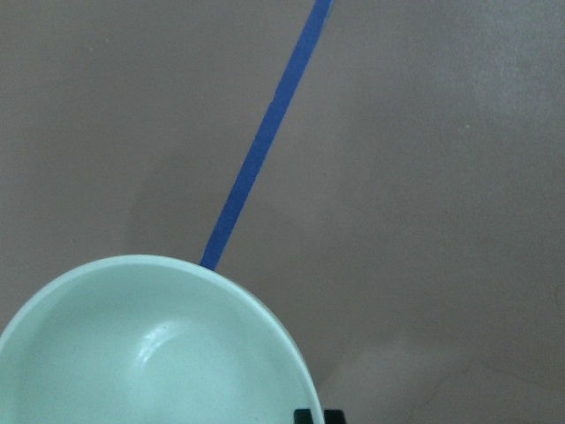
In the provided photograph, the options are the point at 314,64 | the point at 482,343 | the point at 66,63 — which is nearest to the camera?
the point at 482,343

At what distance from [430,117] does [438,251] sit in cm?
6.4

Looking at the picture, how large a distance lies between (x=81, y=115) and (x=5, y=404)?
0.515ft

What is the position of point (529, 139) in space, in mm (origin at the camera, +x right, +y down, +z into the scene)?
(113, -33, 187)

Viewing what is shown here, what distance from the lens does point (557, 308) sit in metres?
0.182

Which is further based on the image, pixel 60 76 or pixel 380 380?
pixel 60 76

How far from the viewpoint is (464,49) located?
19.4cm

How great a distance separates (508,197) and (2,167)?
292 millimetres

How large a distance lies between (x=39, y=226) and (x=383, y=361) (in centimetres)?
21.5

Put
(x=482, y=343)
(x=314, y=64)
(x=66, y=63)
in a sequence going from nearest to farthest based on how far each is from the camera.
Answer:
(x=482, y=343), (x=314, y=64), (x=66, y=63)

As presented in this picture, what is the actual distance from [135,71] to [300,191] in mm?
120

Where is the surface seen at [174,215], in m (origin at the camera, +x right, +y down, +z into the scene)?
(-0.061, 0.002, 0.228)

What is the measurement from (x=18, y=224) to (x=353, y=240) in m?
0.207

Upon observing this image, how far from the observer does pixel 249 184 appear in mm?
218

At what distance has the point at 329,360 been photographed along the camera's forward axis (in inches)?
8.09

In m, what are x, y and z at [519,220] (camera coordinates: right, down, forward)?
(0.109, 0.004, 0.187)

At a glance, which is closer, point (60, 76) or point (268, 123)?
point (268, 123)

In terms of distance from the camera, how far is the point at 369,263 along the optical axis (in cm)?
20.2

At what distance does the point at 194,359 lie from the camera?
196 millimetres

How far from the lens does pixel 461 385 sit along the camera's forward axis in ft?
0.626

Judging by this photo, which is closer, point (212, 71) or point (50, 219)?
point (212, 71)

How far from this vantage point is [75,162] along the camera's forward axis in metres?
0.244

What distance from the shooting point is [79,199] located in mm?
243
